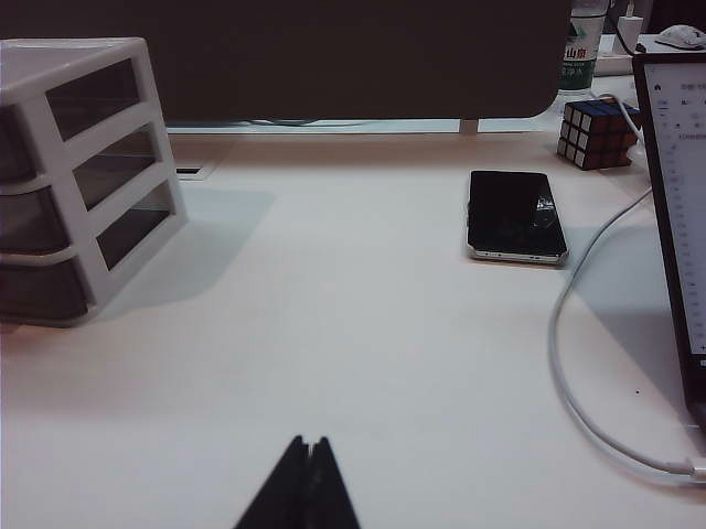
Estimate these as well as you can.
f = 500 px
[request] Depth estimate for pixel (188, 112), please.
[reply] 663 mm
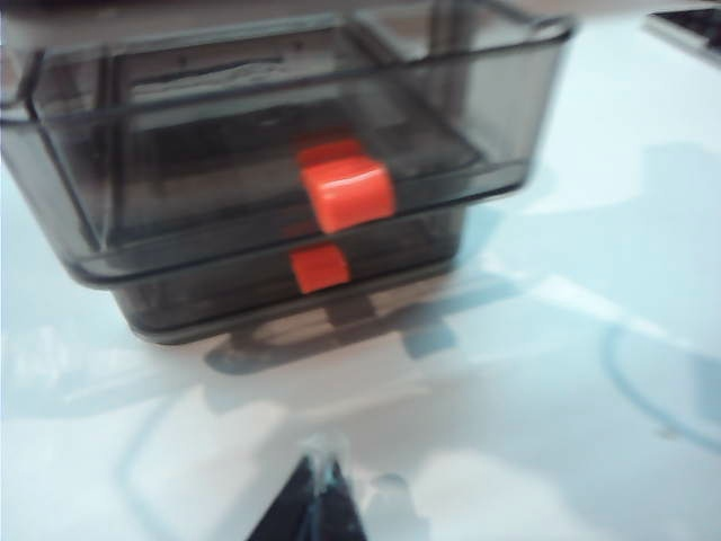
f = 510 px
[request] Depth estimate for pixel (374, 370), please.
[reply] 172 mm
